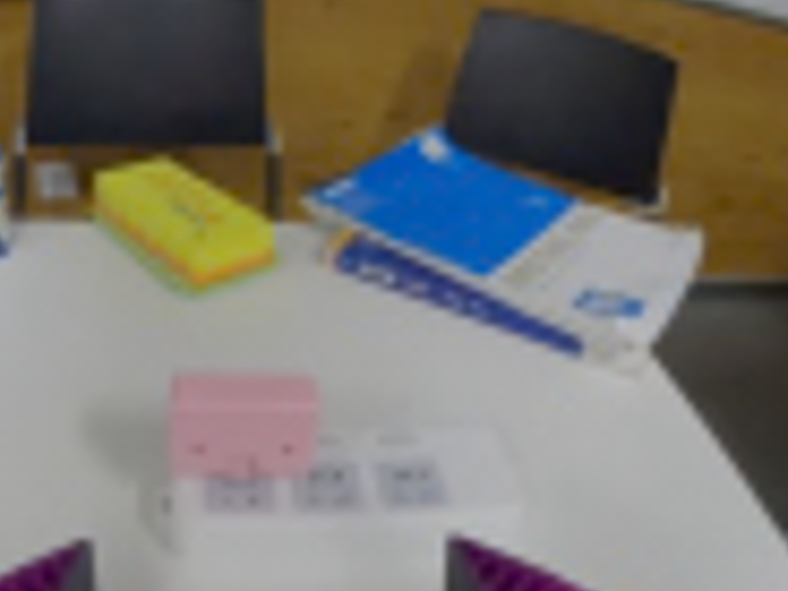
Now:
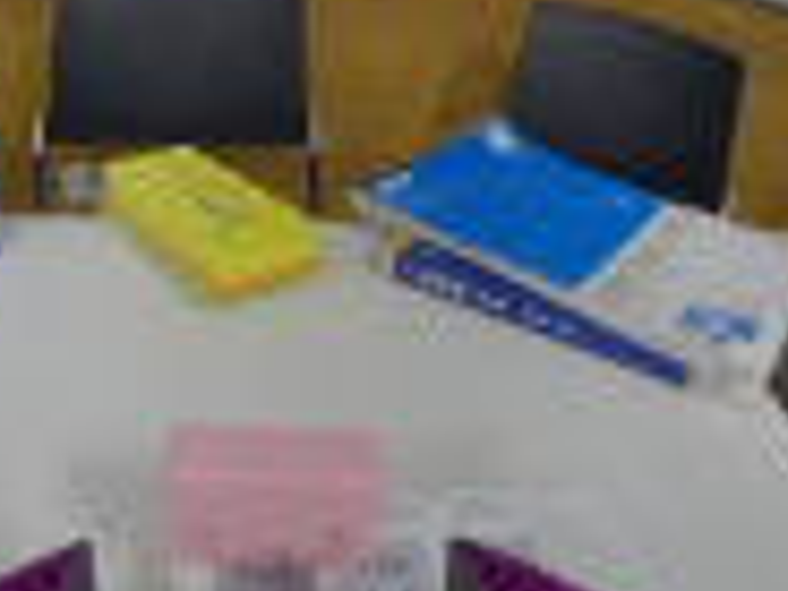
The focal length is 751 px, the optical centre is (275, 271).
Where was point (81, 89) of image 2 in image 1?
[59, 98]
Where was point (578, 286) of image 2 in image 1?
[490, 274]
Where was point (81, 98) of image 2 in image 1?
[59, 106]
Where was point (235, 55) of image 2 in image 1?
[200, 64]
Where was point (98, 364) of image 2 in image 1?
[100, 341]
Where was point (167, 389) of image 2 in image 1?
[156, 360]
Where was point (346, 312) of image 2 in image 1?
[299, 298]
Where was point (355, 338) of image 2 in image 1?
[305, 318]
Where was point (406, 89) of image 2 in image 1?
[360, 91]
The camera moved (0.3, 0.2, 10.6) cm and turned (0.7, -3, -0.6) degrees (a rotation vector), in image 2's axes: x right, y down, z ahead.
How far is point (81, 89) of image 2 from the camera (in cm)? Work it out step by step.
Same point in image 1: (59, 98)
Lens distortion: too large to triangulate
Depth ≈ 121.1 cm
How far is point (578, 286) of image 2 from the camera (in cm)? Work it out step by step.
Same point in image 1: (490, 274)
Lens distortion: too large to triangulate
Depth ≈ 44.9 cm
